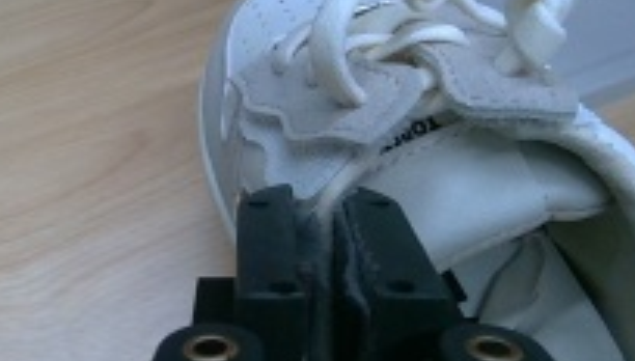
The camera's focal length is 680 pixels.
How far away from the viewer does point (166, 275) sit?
20.0 cm.
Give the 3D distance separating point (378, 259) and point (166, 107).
16.8 cm.
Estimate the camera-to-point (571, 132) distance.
10.0 cm.
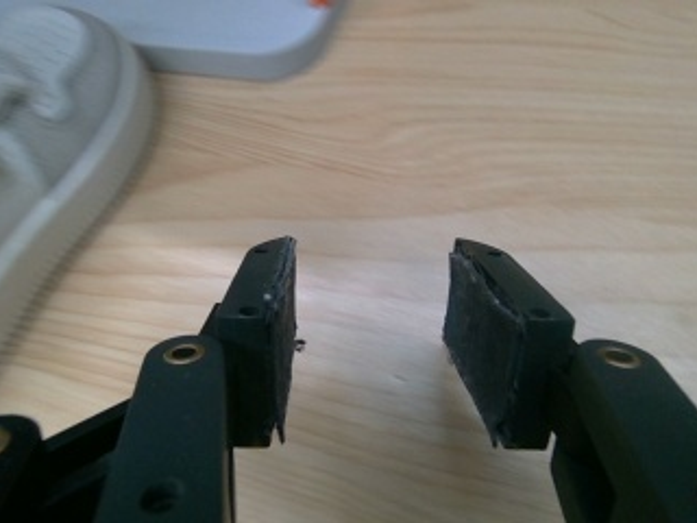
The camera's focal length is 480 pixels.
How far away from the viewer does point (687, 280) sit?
12.5 cm.
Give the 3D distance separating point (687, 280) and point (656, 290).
0.9 cm.
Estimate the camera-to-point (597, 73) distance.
16.6 cm.
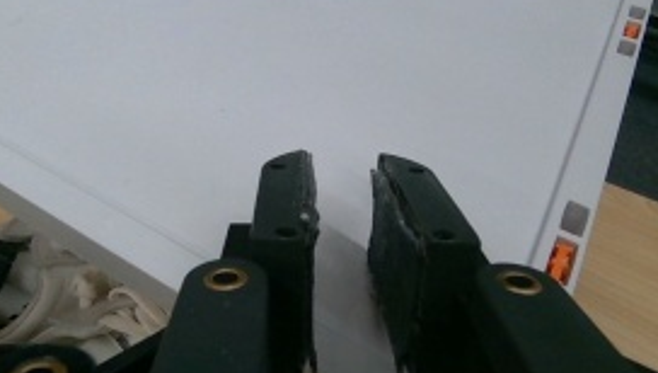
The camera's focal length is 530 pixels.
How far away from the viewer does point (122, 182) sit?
12.4 cm.
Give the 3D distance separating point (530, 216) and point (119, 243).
9.3 cm.
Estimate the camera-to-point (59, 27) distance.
16.4 cm.
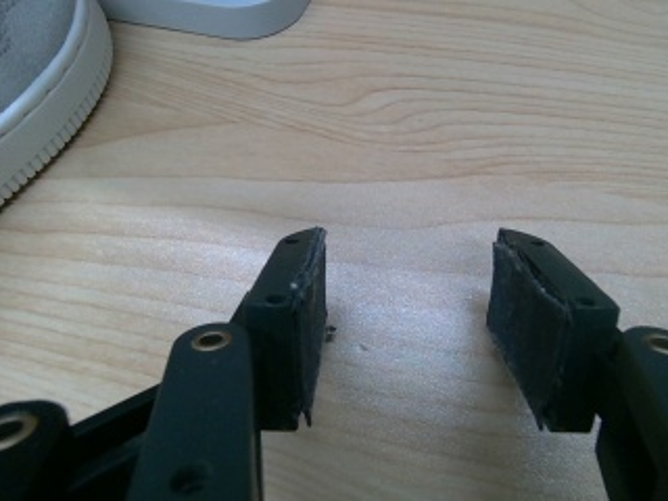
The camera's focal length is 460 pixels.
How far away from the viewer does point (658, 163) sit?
12.6 cm.
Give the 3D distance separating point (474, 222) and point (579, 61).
8.0 cm.
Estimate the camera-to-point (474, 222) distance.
12.2 cm.
